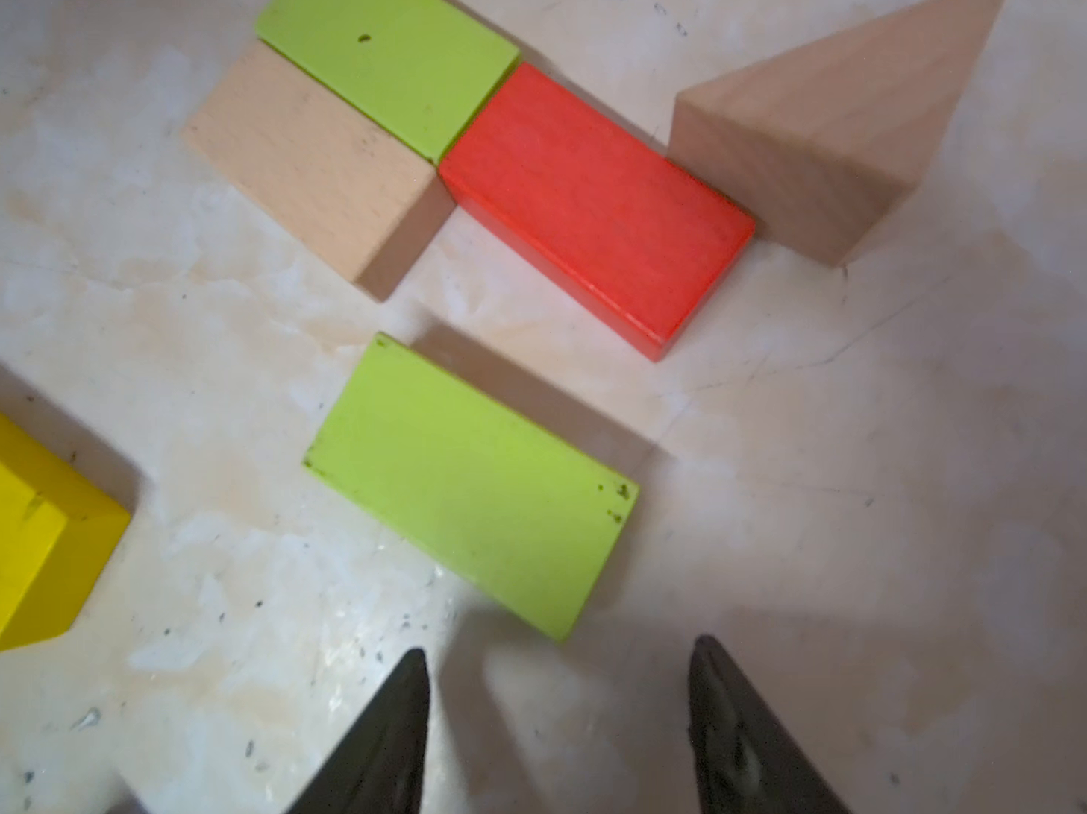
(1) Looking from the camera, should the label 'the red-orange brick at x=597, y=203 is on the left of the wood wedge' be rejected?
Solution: no
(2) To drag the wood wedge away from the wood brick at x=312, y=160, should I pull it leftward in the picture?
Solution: no
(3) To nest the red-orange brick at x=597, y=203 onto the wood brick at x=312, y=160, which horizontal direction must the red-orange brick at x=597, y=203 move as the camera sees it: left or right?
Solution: left
